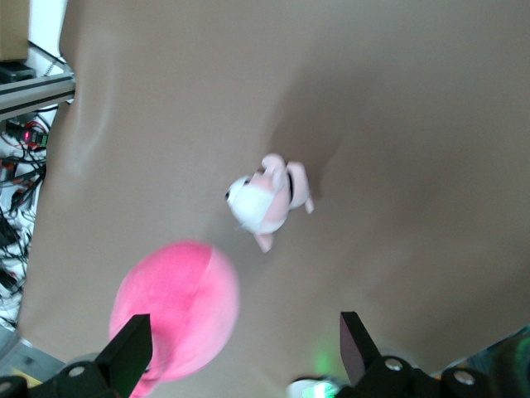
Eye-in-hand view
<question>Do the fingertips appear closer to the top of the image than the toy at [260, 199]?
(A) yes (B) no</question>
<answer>(B) no</answer>
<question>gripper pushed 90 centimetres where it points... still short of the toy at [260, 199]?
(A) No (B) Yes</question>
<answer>(A) No</answer>
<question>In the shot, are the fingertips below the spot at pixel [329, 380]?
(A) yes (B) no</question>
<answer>(B) no</answer>
